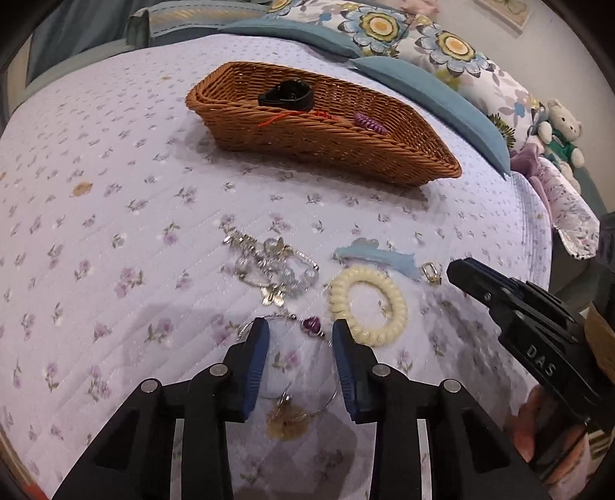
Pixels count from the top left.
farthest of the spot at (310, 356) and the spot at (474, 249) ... The spot at (474, 249)
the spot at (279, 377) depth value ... 110 mm
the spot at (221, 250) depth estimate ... 140 mm
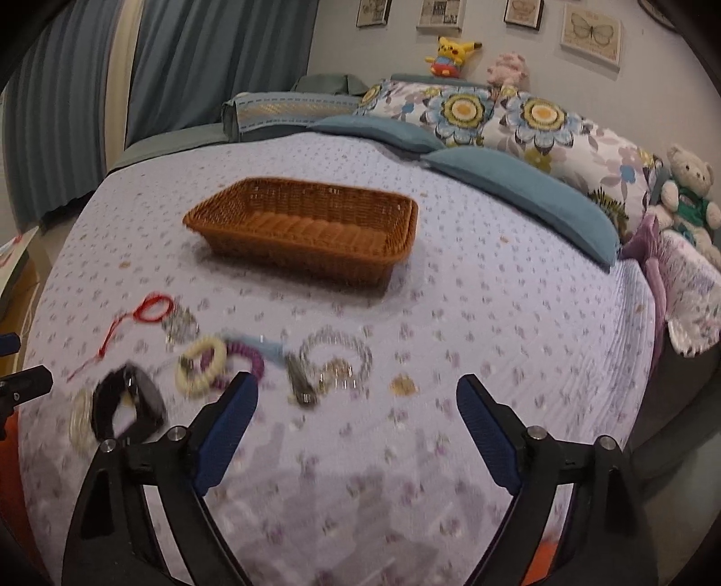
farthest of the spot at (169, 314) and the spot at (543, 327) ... The spot at (543, 327)
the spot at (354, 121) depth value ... 930 mm
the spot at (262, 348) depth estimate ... 228 mm
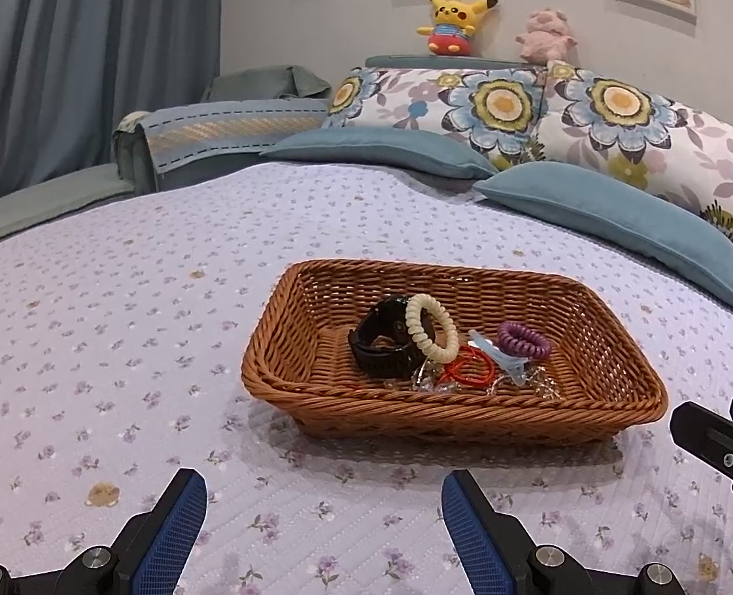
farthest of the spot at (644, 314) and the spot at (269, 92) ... The spot at (269, 92)
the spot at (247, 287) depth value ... 445 mm
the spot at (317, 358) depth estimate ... 321 mm
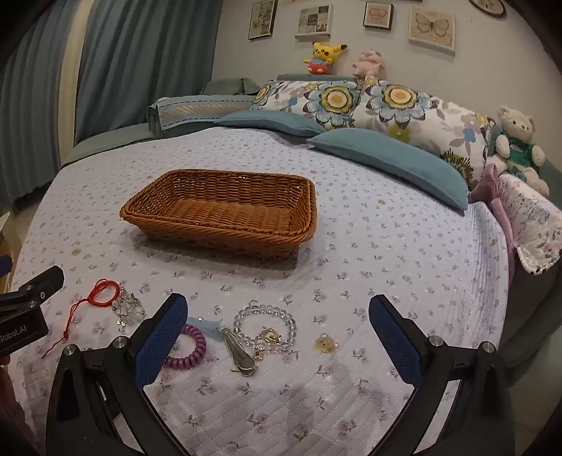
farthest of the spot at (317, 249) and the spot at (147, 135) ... The spot at (147, 135)
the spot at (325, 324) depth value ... 204 mm
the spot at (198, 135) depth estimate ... 951 mm
